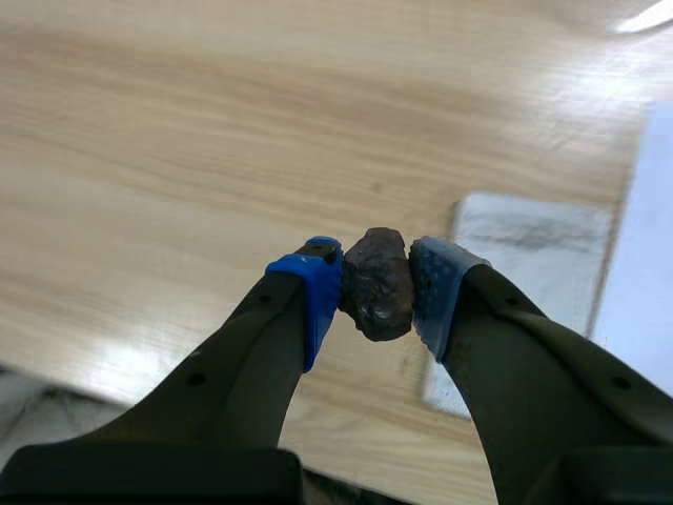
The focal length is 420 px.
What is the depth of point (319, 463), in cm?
20.8
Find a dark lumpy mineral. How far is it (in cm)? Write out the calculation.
Location: (376, 286)
Edges: (376, 228), (376, 340)
Apparent size = 340 − 228 = 112 px
True size ≈ 3.6 cm
Depth = focal length × true size ÷ apparent size = 420 × 3.6 ÷ 112 = 13.5 cm
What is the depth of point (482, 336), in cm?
10.3
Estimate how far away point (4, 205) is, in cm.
24.8
